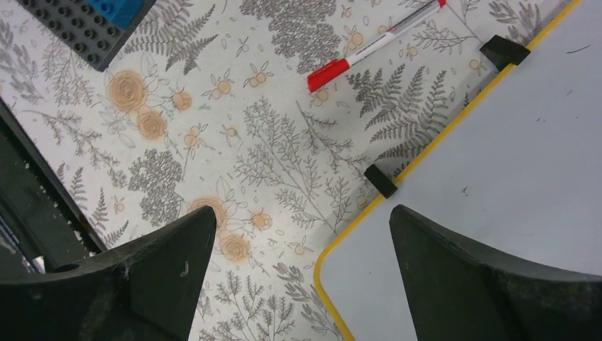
Query: The marker at <369, 42>: less than 16 cm from camera? Return JSON.
Result: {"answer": false}
Query: Which lies at the greater depth: the point at <106, 123> or the point at <469, 138>? Return JSON.
Result: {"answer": "point at <106, 123>"}
Query: Please compute the straight-line distance between the point at <177, 138> and the marker at <369, 42>. I need it in cm. Return JSON.
Result: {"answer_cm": 20.3}
Query: Compare the depth of the point at <513, 263> and the point at <184, 292>; which is closer to the camera? Return JSON.
Result: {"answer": "point at <513, 263>"}
Query: Along the viewing direction, how far away is the point at <177, 138>? I need it in cm. Return JSON.
Result: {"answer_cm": 30.1}
Query: Now find how far the point at <106, 123> is from the point at <513, 263>. I need it in cm. Return JSON.
Result: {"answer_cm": 34.8}
Query: Checking: how far is the point at <383, 69> from my camera right now? I need it in cm. Return JSON.
Result: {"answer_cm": 28.2}
